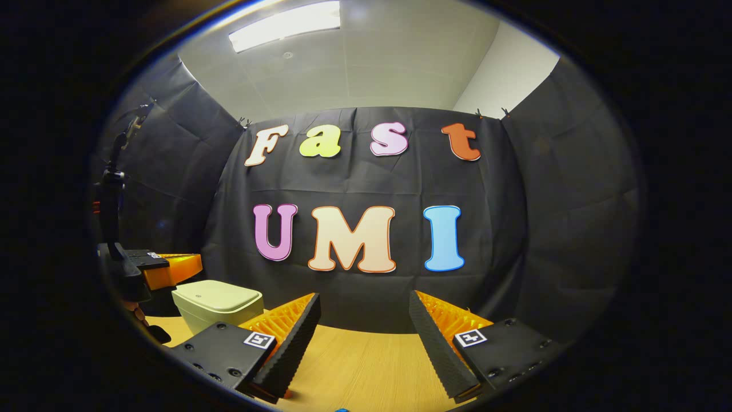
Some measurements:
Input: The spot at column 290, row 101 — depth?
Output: 80.1 in
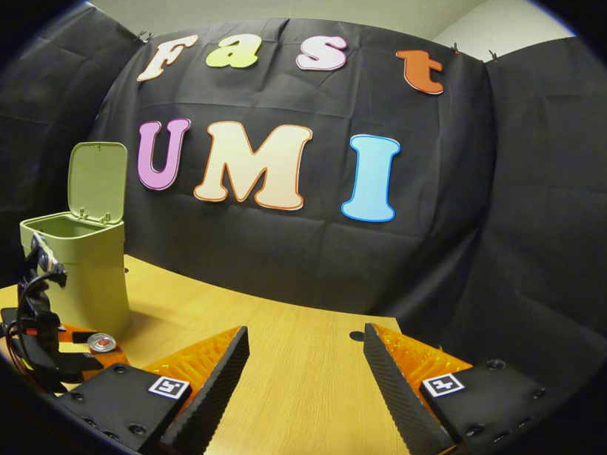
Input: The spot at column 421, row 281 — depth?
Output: 30.4 in
